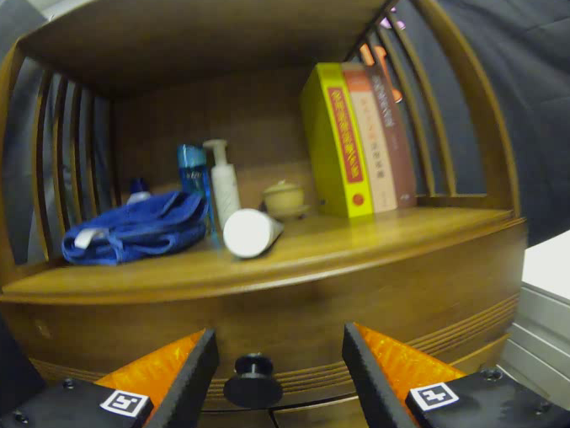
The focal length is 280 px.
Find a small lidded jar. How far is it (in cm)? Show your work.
Location: (285, 198)
Endpoints: (265, 207), (305, 194)
Span in pixels = √((305 - 265)² + (207 - 194)²) = 42 px
Real span ≈ 7.5 cm
Depth = focal length · real span / span in pixels = 280 · 7.5 / 42 = 50.0 cm
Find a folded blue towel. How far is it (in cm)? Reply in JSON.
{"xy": [136, 227], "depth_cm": 28.8}
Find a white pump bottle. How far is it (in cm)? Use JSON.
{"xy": [224, 179], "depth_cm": 49.8}
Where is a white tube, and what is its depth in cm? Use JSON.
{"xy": [251, 232], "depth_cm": 21.5}
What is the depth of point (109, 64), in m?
0.350
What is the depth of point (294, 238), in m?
0.295
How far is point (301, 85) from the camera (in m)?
0.540
